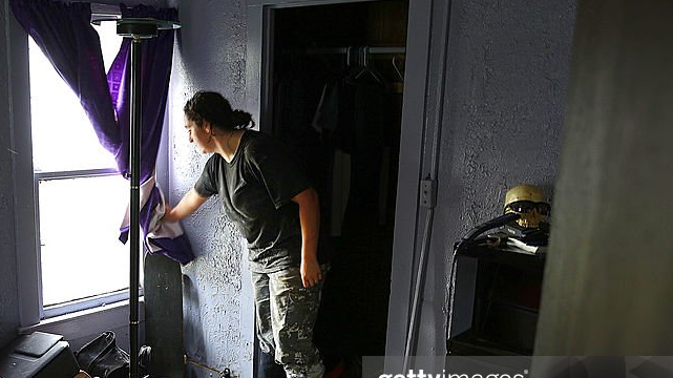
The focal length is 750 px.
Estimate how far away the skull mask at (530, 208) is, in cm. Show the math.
Endpoints: (503, 207), (551, 207)
Real size: about 16.9 cm
Size in the image = 551 - 503 = 48 px
Distance = focal length * real size / size in the image = 750 * 16.9 / 48 = 264.1 cm
